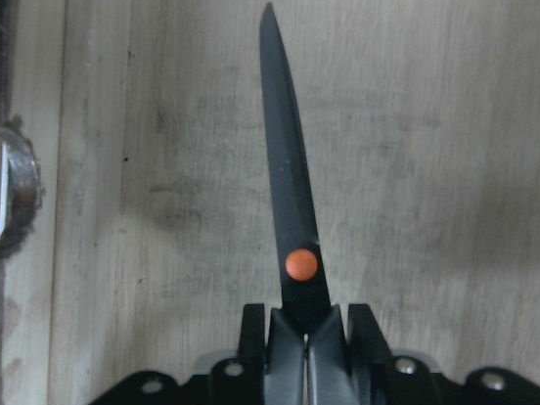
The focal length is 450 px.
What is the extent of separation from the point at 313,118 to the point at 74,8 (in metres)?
0.100

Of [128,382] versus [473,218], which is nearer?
[128,382]

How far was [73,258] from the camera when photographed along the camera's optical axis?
16.6cm

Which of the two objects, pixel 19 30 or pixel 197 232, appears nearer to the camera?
pixel 19 30

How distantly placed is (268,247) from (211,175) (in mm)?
40

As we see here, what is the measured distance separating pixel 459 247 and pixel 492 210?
2.1 centimetres

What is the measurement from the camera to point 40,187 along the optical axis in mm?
154

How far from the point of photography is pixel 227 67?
0.194m

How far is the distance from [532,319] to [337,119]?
122mm

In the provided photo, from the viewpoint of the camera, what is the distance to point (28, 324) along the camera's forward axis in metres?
0.153

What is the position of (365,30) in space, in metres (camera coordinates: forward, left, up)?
(0.191, -0.040, 0.073)

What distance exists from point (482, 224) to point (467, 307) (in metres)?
0.037

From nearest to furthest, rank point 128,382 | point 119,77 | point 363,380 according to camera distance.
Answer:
point 128,382
point 363,380
point 119,77

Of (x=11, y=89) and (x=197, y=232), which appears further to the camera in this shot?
(x=197, y=232)

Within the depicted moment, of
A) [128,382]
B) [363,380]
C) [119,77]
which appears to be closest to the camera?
[128,382]

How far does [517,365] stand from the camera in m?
0.198

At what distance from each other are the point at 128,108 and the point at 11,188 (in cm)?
6.3

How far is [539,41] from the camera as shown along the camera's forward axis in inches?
7.42

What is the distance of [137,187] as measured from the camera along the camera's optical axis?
20.0 centimetres

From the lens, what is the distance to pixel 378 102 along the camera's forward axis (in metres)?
0.192

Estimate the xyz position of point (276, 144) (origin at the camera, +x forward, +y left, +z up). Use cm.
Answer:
(14.4, -0.2, 1.9)

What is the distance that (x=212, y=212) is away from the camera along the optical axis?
0.199m

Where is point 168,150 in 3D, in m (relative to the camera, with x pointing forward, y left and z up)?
(0.198, 0.044, 0.023)
